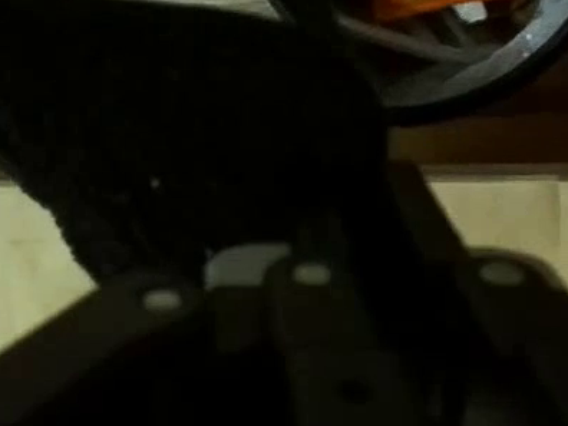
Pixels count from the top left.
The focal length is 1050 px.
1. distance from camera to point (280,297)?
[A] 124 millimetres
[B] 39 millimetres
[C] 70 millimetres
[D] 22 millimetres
A
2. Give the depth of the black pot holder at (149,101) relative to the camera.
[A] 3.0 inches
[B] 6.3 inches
B
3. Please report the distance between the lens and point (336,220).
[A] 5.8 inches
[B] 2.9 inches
A
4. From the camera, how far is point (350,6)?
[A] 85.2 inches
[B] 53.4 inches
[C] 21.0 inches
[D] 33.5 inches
D
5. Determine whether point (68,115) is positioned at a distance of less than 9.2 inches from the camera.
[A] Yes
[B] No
A
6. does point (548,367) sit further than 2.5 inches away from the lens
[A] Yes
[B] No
A
